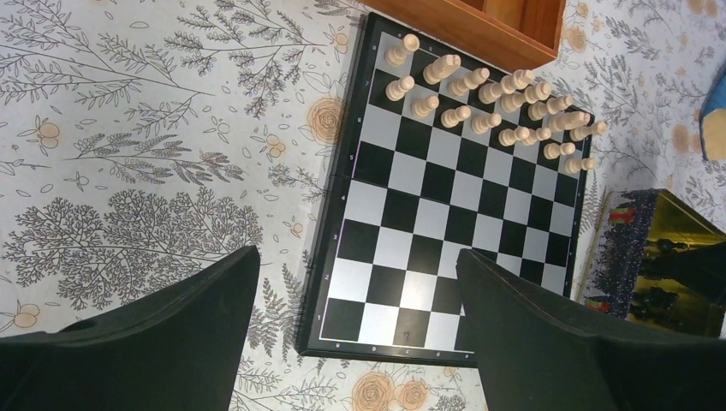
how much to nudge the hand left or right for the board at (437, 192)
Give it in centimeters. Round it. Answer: 7 cm right.
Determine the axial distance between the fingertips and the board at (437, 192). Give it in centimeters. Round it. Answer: 14 cm.
